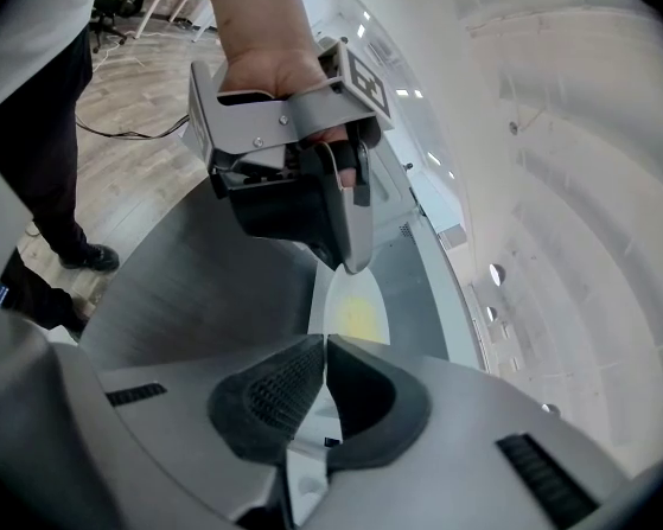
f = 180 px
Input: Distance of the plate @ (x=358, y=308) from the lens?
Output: approximately 15.6 cm
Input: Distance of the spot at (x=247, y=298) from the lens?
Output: approximately 25.2 cm
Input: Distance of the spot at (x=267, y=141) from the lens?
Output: approximately 8.1 cm
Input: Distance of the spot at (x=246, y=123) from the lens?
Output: approximately 7.1 cm
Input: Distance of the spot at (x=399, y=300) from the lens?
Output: approximately 49.5 cm
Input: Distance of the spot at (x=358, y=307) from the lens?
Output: approximately 15.7 cm
